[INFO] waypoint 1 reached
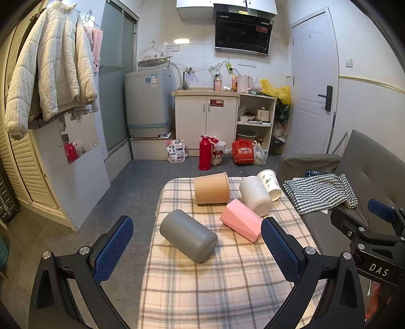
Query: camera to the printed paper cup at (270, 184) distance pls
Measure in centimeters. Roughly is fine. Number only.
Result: 42
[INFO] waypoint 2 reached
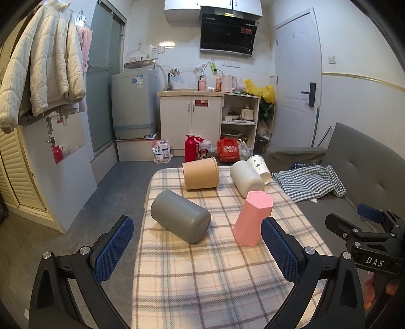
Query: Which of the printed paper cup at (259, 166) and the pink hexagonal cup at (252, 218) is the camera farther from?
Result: printed paper cup
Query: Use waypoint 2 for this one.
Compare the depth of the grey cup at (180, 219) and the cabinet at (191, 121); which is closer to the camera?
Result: grey cup
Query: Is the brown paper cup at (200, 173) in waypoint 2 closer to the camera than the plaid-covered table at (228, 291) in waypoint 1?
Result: No
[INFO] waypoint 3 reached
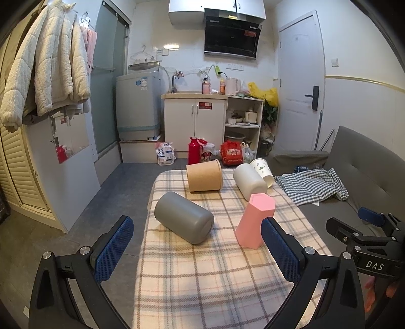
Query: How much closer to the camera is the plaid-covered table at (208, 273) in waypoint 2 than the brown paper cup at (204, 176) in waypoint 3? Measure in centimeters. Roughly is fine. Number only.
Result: 18
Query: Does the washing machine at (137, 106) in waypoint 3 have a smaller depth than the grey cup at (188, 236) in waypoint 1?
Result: No
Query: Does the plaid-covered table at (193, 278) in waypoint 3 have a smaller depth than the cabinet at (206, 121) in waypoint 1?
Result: Yes
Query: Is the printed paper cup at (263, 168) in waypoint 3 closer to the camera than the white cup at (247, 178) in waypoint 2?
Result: No
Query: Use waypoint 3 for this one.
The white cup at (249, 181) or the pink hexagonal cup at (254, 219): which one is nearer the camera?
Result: pink hexagonal cup
